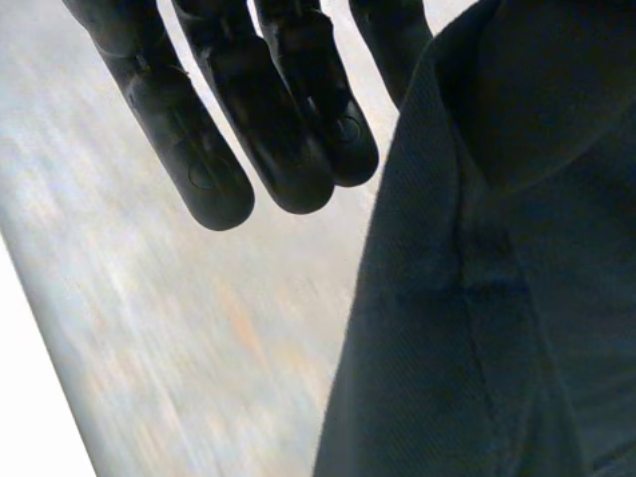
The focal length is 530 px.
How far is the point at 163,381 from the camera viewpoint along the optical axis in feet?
2.021

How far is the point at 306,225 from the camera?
0.600 metres

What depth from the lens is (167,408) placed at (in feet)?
1.997

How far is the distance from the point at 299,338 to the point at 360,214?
5.95 inches

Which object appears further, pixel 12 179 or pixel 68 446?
pixel 12 179

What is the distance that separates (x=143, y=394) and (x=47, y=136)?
0.375 m

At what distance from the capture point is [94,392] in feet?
2.092

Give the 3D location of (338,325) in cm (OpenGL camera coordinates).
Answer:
(2.3, -9.3, -56.7)

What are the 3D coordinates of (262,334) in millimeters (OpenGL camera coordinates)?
(-60, -106, -591)

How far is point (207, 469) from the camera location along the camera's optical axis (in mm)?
582

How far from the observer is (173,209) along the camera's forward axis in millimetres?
655

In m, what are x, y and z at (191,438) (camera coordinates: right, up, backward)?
(-0.137, -0.219, -0.594)

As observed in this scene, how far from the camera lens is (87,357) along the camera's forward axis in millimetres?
649

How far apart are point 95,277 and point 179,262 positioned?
0.375 ft

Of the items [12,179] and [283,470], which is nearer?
[283,470]

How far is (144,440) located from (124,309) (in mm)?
151

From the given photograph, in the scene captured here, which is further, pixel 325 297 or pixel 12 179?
pixel 12 179

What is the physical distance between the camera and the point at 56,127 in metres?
0.731

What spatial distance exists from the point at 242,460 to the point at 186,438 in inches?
2.76

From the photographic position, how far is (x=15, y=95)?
0.761 meters

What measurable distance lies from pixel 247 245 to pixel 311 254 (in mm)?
79
